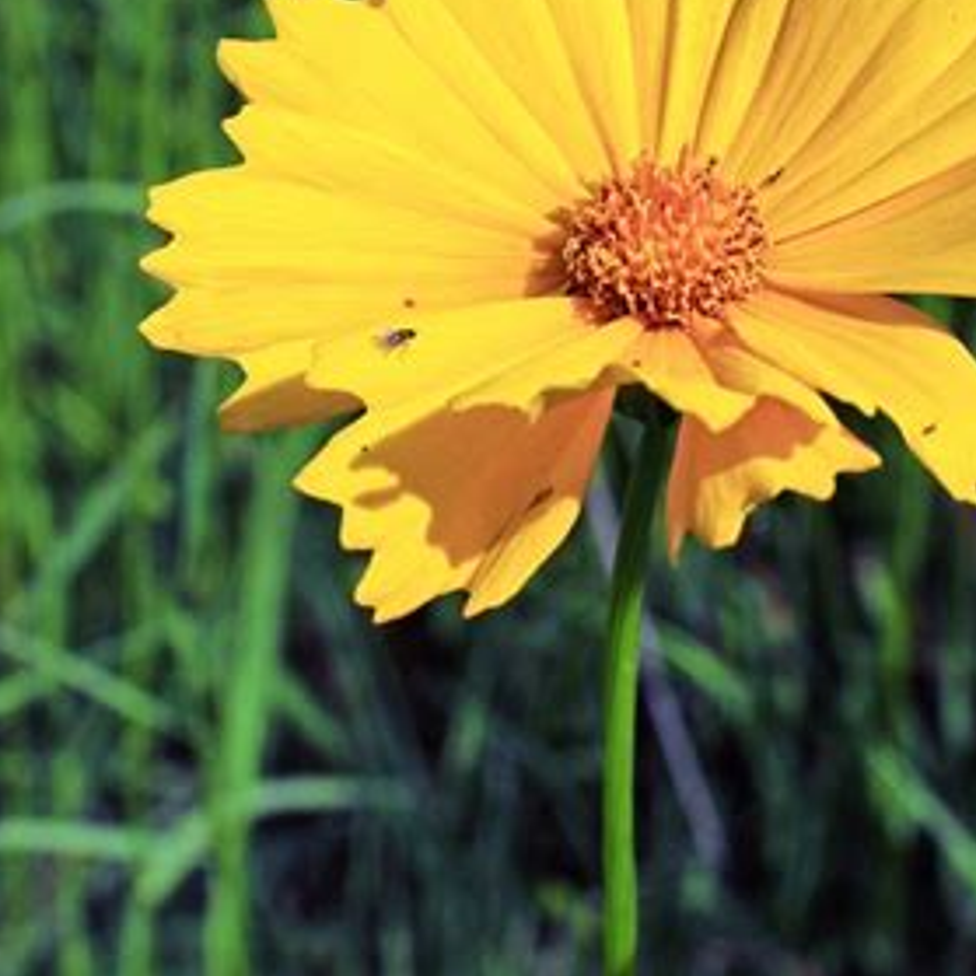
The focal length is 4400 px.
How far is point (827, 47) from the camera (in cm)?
24.2
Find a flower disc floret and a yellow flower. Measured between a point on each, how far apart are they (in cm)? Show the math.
Flower disc floret: at (666, 243), depth: about 23.8 cm
Yellow flower: at (638, 204), depth: about 24.1 cm
Gap across the image: about 0.3 cm
Depth gap = 24.1 - 23.8 = 0.3 cm
Distance = sqrt(gap across the image^2 + depth gap^2) = sqrt(0.3^2 + 0.3^2) = 0.4 cm
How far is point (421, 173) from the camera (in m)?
0.238
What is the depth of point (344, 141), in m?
0.236
